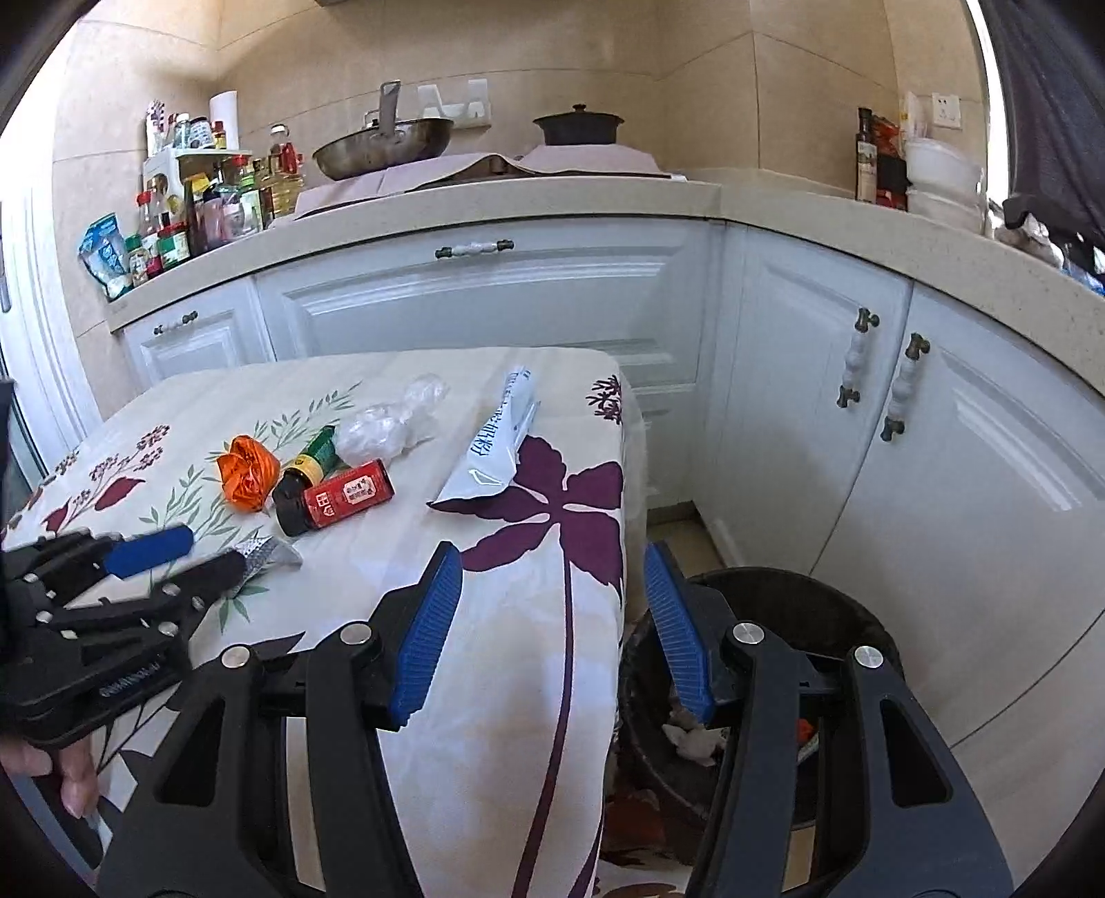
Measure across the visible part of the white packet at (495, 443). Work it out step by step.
Actual size ~ 2.5 cm
Edge pixels: (477, 432), (516, 455)
Apparent size = sqrt((516 - 477)**2 + (455 - 432)**2) = 45 px
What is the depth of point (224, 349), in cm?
58.4
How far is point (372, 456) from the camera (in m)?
0.239
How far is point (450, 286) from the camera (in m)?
0.618
